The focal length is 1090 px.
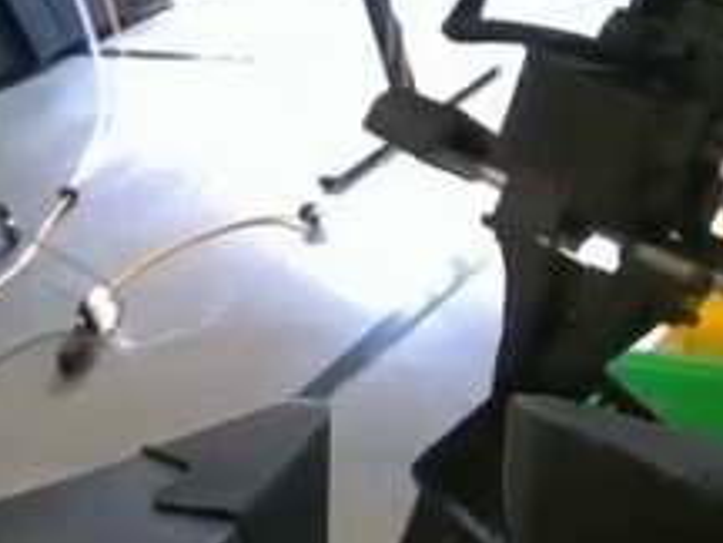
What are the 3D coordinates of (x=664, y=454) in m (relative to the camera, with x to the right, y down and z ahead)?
(0.022, 0.013, 0.079)

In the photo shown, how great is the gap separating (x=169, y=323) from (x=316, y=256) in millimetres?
405

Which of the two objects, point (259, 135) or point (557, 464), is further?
point (259, 135)

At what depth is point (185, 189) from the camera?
129.77 inches

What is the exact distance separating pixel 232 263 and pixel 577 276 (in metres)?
2.53

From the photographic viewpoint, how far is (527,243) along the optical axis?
0.36 meters

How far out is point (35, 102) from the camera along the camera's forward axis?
4664 mm

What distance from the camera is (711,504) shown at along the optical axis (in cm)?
7.0

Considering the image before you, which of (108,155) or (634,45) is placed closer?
(634,45)

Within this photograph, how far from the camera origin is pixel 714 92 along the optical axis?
1.080 feet

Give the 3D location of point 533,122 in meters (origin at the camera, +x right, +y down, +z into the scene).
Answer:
(0.054, -0.047, 0.344)

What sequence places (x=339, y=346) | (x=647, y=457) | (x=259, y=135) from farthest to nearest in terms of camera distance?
(x=259, y=135), (x=339, y=346), (x=647, y=457)

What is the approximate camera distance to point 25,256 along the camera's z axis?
127.70 inches

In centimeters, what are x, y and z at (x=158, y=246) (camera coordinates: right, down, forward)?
(-57.0, -7.1, 302.0)

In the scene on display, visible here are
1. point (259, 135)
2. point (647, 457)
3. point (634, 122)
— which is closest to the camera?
point (647, 457)

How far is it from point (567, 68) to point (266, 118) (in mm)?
3325

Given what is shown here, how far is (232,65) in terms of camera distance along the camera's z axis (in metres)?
4.16

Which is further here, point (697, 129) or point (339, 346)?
point (339, 346)

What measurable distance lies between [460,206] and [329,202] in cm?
42.0

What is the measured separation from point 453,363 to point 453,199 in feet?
2.37

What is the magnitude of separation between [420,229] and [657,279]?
235.5cm

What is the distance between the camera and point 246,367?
2397 mm

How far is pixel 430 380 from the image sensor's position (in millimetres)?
2138
